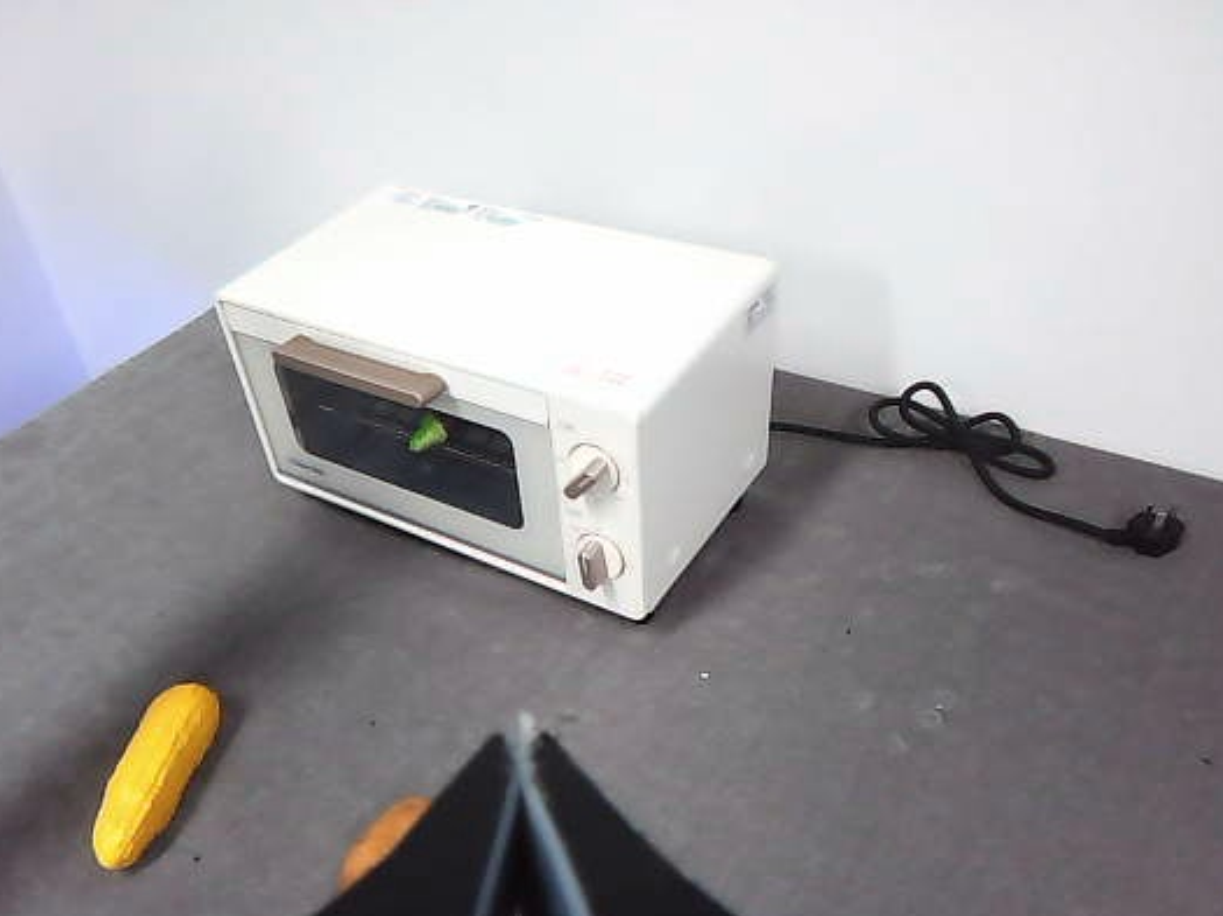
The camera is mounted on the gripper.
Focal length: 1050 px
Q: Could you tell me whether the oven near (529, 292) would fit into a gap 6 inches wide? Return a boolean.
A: false
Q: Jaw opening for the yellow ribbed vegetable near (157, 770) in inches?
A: approx. 2 inches
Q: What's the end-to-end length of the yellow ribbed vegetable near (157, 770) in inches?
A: approx. 5 inches
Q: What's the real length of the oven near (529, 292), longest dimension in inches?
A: approx. 17 inches
